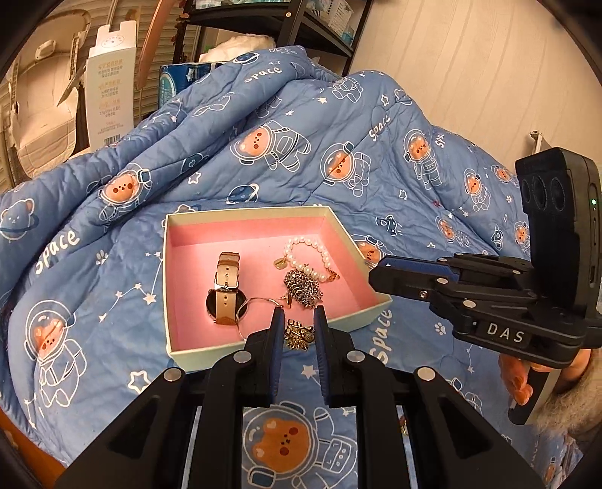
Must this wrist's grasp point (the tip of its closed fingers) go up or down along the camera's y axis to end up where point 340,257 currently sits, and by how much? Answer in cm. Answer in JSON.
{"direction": "up", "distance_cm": 2.9}

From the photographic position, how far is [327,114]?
30.8 centimetres

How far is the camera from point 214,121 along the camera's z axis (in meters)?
0.270

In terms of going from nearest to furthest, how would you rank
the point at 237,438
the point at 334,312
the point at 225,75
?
1. the point at 237,438
2. the point at 334,312
3. the point at 225,75

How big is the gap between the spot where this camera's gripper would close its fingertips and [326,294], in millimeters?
129

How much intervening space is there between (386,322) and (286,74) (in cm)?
43.5

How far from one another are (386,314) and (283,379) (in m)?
0.145

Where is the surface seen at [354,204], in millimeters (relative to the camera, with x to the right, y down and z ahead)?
(95, -85, 388)

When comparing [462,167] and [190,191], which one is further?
[462,167]

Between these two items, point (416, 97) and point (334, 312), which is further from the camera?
point (416, 97)

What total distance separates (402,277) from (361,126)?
316 millimetres

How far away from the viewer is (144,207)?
0.861 ft

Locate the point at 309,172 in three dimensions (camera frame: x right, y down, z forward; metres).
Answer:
(0.015, -0.128, 0.349)

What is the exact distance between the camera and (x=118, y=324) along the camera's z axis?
156 mm

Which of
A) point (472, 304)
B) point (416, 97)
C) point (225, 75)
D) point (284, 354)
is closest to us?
point (472, 304)

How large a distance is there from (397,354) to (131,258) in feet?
1.021

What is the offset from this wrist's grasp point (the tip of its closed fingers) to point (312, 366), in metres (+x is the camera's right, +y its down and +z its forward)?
(0.011, 0.067, 0.059)

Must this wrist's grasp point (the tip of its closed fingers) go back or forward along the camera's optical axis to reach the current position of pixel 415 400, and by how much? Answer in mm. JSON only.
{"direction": "back", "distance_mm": 73}

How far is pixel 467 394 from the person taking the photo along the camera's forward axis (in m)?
0.196

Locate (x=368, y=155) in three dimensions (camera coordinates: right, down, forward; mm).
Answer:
(121, -176, 375)

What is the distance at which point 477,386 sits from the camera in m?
0.203

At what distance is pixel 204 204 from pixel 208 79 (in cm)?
25.6

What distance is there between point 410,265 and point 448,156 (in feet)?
1.539

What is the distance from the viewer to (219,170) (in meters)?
0.299

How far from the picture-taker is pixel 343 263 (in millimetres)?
275

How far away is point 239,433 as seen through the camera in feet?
0.156

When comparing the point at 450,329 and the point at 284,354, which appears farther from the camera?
the point at 450,329
